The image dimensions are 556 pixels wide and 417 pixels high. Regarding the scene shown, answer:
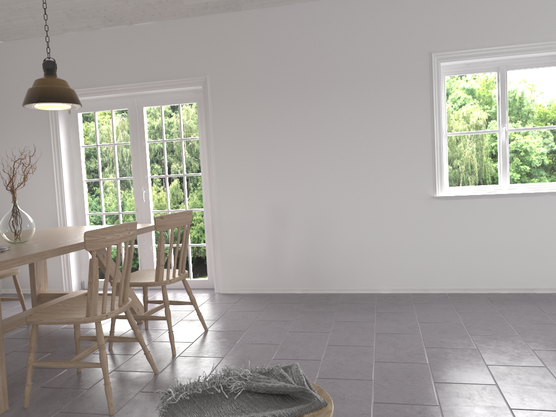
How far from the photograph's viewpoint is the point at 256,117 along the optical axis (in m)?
4.48

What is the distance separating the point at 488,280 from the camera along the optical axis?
13.7ft

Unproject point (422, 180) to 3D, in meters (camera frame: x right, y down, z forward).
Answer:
(1.26, -0.24, 4.21)

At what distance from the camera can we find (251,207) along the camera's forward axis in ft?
14.9

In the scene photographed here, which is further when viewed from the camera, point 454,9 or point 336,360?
point 454,9

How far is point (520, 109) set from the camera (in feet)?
13.8

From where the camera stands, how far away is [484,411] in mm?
2160

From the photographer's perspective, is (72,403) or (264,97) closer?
(72,403)

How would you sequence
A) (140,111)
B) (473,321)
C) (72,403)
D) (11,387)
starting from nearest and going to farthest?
(72,403)
(11,387)
(473,321)
(140,111)

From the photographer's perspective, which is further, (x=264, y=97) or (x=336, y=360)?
(x=264, y=97)

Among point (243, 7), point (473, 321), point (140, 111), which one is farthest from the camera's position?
point (140, 111)

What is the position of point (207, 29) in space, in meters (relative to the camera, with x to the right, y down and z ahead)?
(-0.66, -1.68, 4.51)

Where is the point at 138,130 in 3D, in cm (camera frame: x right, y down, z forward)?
(-143, -80, 494)

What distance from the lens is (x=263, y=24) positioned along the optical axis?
4.40m

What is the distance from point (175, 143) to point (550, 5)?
3537 mm

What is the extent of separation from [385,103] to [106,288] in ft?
9.43

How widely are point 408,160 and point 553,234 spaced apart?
1334 millimetres

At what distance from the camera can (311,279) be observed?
14.7 ft

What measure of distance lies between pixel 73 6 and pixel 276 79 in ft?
6.69

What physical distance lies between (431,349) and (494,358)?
35cm

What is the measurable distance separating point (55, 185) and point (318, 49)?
2982mm

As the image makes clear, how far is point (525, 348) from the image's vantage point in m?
2.87

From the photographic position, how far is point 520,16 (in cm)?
395
